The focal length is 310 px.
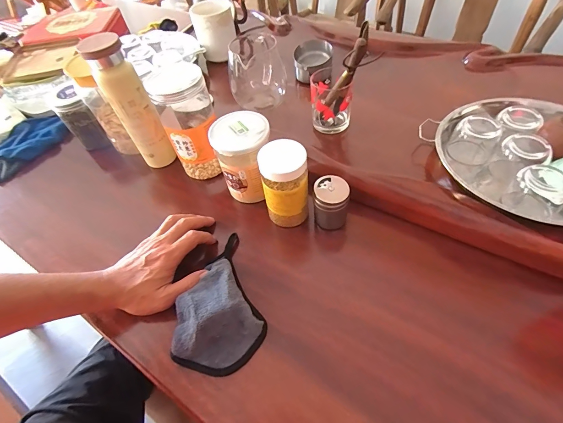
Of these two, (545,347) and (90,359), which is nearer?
(545,347)

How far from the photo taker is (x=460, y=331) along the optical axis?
353mm

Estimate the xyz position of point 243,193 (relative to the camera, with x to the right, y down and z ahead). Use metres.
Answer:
(-0.057, -0.027, 0.469)

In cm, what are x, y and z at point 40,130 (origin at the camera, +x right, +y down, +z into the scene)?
(-45.0, -15.2, 57.7)

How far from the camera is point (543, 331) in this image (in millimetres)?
345

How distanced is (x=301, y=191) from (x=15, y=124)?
569mm

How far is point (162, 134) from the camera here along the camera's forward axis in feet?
1.646

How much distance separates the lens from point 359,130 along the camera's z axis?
19.76 inches

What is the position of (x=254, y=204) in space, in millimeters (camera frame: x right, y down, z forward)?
(-42, -11, 487)

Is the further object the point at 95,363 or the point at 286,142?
the point at 95,363

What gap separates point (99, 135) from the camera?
538 millimetres

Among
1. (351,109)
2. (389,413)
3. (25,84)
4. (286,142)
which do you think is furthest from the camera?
(25,84)

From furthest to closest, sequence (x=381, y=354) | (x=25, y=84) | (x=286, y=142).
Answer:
(x=25, y=84) > (x=286, y=142) > (x=381, y=354)

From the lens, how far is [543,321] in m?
0.353

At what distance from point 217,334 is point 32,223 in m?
0.352

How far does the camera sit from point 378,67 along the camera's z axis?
0.563 m

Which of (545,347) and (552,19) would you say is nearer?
(545,347)

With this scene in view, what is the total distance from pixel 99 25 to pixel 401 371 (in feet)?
3.182

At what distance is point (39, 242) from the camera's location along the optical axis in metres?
0.447

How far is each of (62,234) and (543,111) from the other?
28.24 inches

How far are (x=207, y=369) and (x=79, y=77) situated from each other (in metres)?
0.419

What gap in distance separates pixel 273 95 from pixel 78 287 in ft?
1.409

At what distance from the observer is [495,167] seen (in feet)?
1.497
